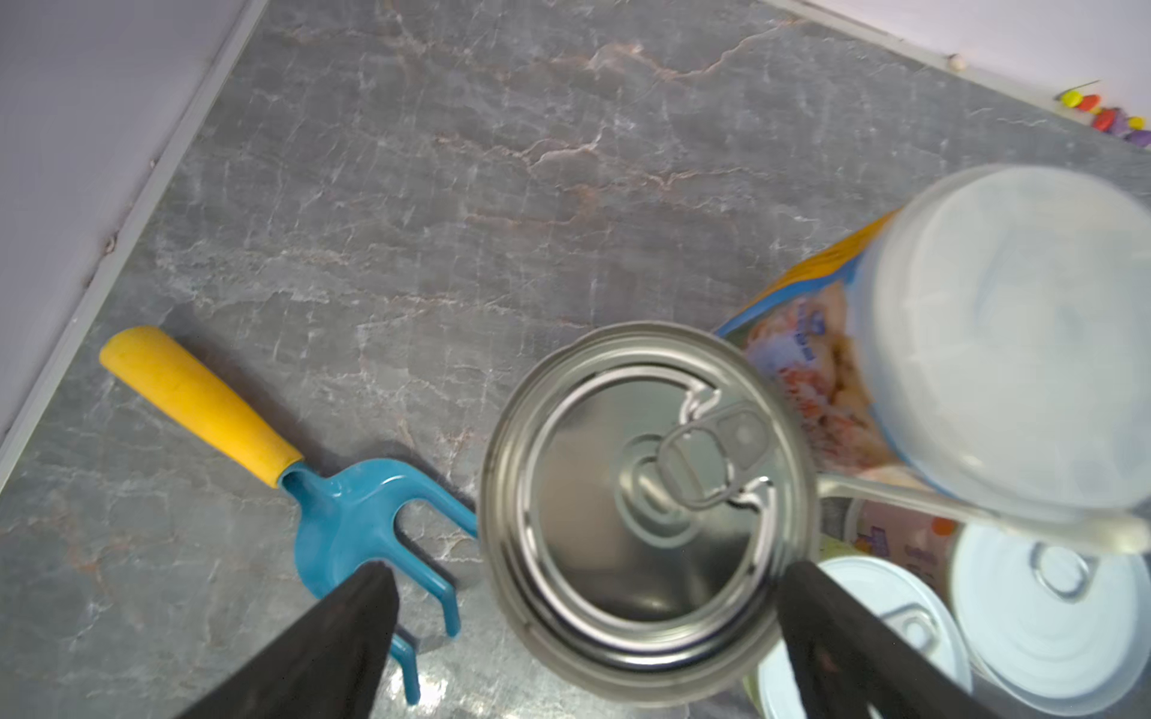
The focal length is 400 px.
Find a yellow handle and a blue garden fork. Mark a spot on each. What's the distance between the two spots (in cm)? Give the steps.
Yellow handle: at (141, 355), depth ≈ 19.0 cm
Blue garden fork: at (349, 505), depth ≈ 19.4 cm
Offset in the image plane ≈ 11.8 cm
Depth offset = 19.4 − 19.0 = 0.4 cm
Straight-line distance = √(offset in the image plane² + depth offset²) = √(11.8² + 0.4²) = 11.8 cm
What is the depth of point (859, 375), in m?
0.086
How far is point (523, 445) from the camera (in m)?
0.104
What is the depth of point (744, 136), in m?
0.237
